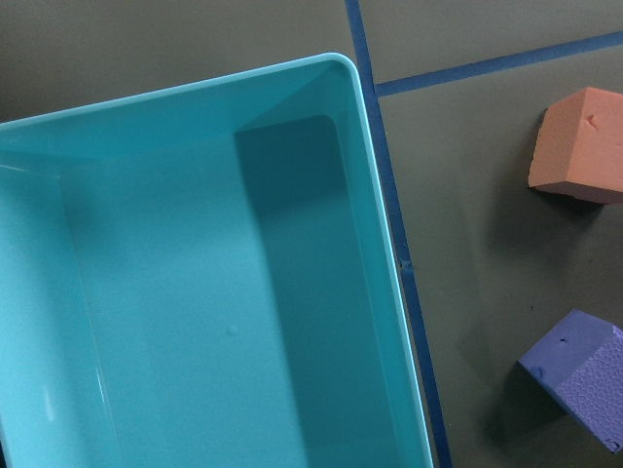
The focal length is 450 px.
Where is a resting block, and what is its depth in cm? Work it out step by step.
Position in the image: (578, 151)
Opposite edges: (575, 94), (575, 197)
Apparent span = 197 - 94 = 103 px
True span ≈ 6.9 cm
Depth = focal length × true span / apparent span = 450 × 6.9 / 103 = 30.1 cm
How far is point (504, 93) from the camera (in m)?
0.33
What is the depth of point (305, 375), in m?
0.35
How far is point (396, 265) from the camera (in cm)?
34.4
